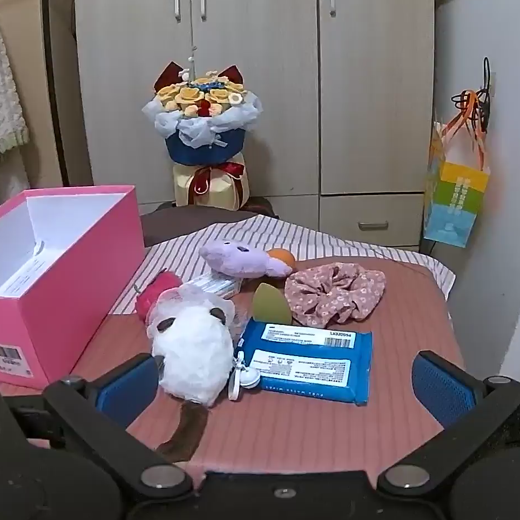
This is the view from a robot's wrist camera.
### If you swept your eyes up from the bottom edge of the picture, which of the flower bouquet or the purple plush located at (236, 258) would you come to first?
the purple plush

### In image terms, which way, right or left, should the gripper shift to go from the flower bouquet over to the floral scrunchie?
right

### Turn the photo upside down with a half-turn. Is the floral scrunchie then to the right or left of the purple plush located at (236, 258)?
left

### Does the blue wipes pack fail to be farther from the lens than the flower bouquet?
yes

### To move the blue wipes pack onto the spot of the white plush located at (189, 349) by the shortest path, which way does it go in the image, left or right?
left

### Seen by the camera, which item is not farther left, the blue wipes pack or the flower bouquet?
the blue wipes pack

